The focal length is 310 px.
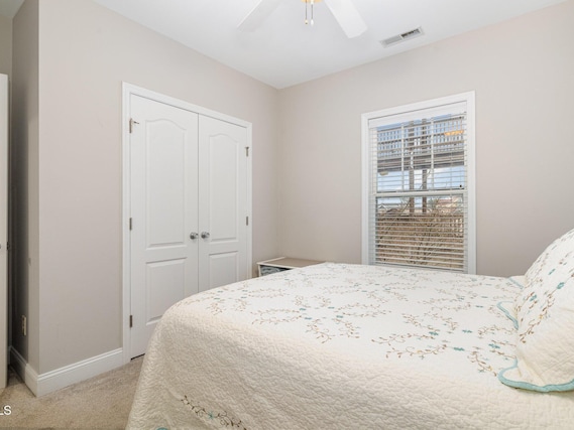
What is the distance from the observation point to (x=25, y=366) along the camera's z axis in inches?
86.2

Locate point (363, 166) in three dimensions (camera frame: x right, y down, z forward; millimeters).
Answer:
(781, -489, 3152)

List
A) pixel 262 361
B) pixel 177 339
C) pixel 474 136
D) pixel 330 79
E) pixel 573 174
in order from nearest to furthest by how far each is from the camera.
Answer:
1. pixel 262 361
2. pixel 177 339
3. pixel 573 174
4. pixel 474 136
5. pixel 330 79

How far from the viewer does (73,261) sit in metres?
2.18

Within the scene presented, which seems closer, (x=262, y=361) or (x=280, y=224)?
(x=262, y=361)

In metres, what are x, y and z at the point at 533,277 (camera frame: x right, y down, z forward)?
(1.03, 0.26, 1.27)

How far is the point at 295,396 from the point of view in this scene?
3.13 feet

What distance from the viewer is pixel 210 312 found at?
51.7 inches

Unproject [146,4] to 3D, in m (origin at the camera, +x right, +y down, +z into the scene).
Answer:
(-1.00, -1.51, 2.31)

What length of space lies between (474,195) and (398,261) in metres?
0.90

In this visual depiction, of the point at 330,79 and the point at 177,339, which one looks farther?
the point at 330,79

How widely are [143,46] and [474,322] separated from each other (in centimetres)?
291

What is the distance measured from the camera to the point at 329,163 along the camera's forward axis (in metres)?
3.41

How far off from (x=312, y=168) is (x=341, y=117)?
2.08ft

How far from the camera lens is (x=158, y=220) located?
265 centimetres

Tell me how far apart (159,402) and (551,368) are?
1.38 meters

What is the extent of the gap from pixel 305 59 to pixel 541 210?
2.42 metres

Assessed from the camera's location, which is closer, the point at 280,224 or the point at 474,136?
the point at 474,136

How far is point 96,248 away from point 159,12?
1797mm

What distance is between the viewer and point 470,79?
8.44 ft

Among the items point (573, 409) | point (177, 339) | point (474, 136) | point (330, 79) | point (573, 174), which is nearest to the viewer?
point (573, 409)

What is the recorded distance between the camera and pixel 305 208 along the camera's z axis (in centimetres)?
362

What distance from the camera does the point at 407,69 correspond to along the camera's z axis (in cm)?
288
